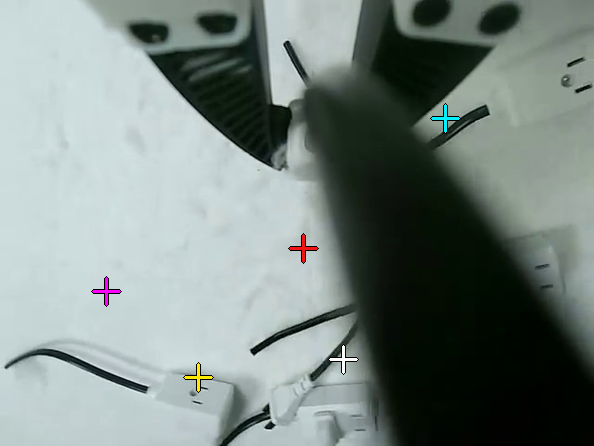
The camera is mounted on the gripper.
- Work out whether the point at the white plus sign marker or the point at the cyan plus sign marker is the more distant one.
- Comparing the point at the white plus sign marker with the point at the cyan plus sign marker, the object at greater depth is the point at the white plus sign marker.
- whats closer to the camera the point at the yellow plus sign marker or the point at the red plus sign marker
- Weighing the point at the yellow plus sign marker against the point at the red plus sign marker for camera distance, the nearer is the point at the red plus sign marker.
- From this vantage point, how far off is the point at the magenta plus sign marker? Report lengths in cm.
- The camera's distance to the point at the magenta plus sign marker comes out to 28.0 centimetres.
